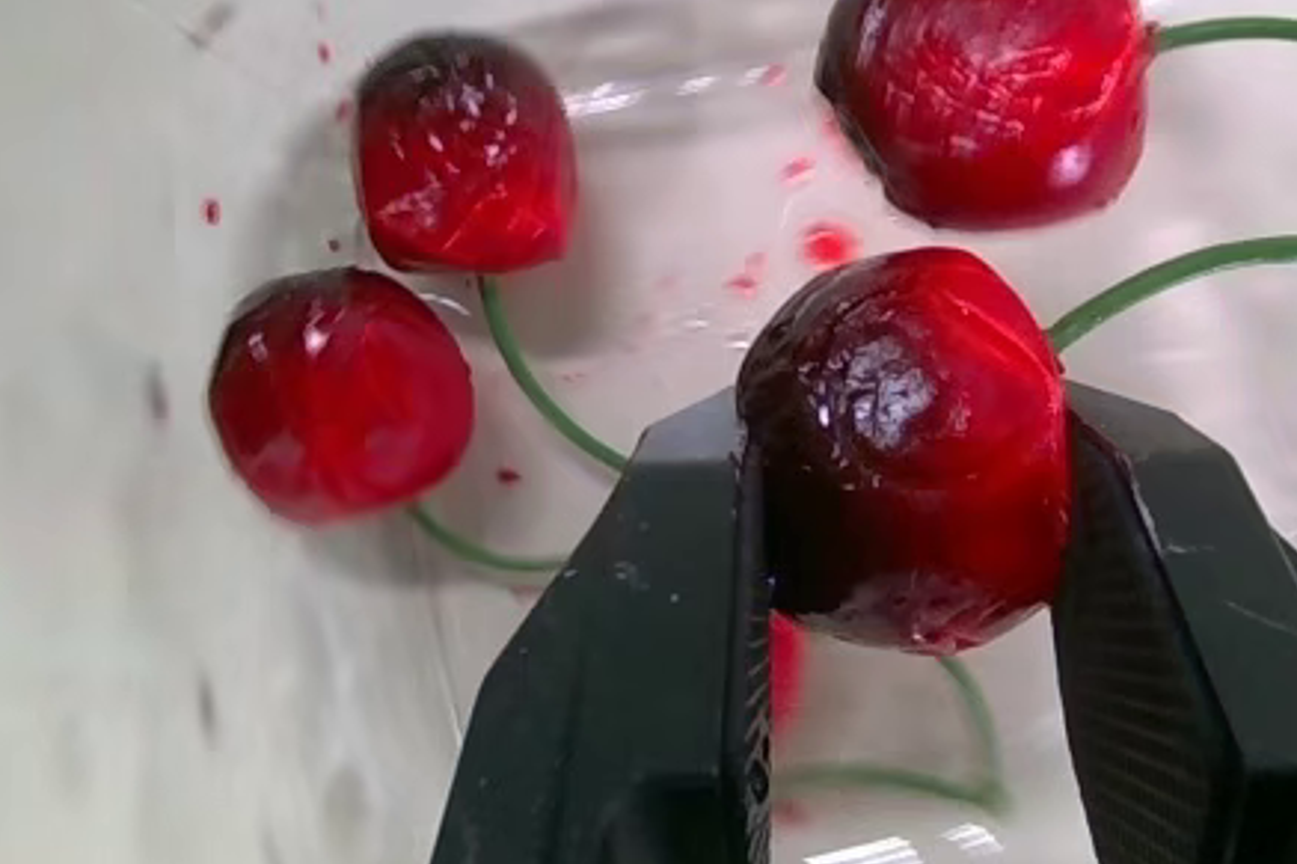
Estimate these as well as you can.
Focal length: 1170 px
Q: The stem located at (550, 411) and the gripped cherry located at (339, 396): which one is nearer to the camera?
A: Closer: the gripped cherry
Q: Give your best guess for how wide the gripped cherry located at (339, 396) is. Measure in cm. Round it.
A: Close to 3 centimetres.
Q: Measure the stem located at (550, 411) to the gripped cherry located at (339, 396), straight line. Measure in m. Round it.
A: Approximately 0.03 metres.
